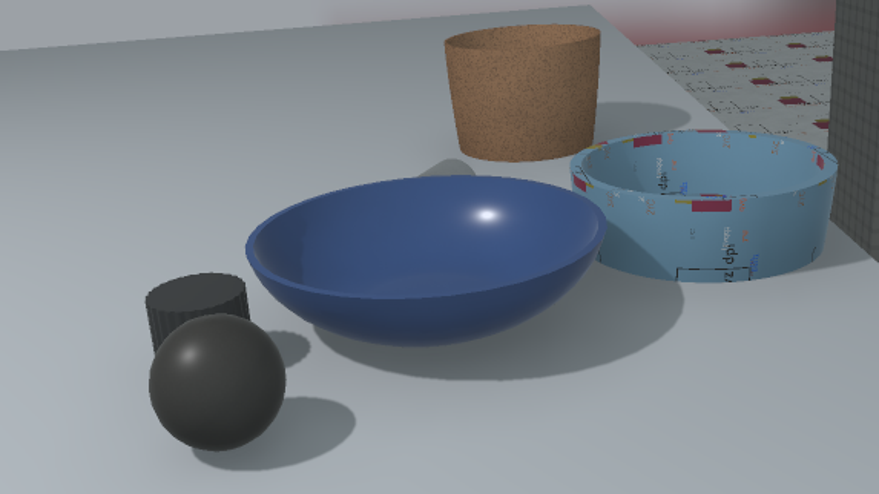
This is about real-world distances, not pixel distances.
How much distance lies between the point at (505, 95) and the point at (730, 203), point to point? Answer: approx. 201 mm
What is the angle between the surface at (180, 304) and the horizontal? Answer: approx. 1°
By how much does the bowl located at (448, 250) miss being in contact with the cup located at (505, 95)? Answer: approx. 134 mm
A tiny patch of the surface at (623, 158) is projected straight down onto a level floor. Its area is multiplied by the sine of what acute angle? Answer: approx. 5°
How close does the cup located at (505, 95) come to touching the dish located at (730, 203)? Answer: approx. 90 mm
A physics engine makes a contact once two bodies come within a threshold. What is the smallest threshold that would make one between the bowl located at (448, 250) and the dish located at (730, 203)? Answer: approx. 10 mm
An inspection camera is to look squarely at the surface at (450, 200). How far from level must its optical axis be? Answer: approx. 30°
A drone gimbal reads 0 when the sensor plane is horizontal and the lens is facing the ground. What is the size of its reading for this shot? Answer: approx. 70°
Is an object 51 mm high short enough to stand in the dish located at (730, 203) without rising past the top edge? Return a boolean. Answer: false
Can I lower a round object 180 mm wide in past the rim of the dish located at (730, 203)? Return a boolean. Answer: false
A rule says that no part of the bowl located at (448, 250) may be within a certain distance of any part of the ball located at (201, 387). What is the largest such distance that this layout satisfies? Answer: approx. 22 mm
